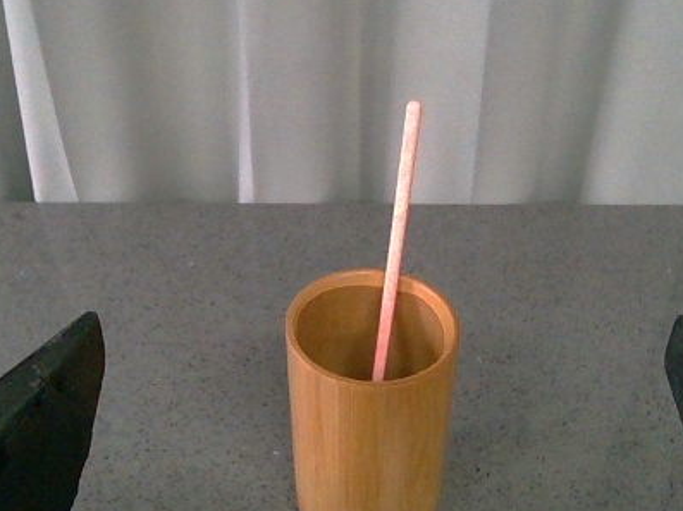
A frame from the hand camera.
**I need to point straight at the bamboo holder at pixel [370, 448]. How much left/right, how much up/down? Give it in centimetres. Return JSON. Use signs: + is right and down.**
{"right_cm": 2, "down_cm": 19}

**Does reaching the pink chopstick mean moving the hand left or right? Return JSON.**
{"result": "right"}

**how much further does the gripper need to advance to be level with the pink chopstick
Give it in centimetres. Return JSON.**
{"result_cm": 22}

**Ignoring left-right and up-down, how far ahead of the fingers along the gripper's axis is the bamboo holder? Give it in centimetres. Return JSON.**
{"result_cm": 13}

